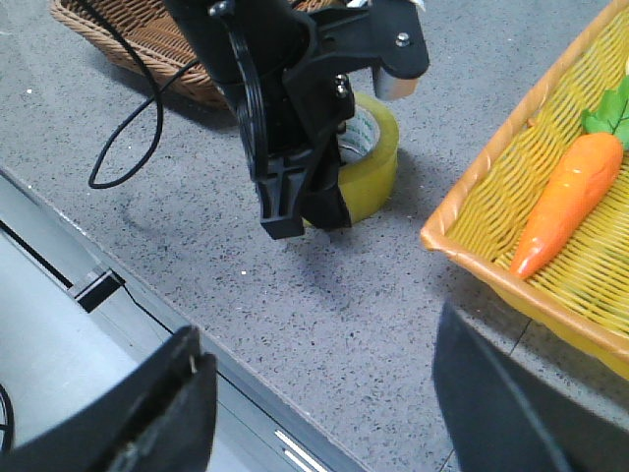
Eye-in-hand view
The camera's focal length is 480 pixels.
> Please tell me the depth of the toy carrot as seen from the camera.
338 mm
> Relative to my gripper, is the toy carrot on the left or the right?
Right
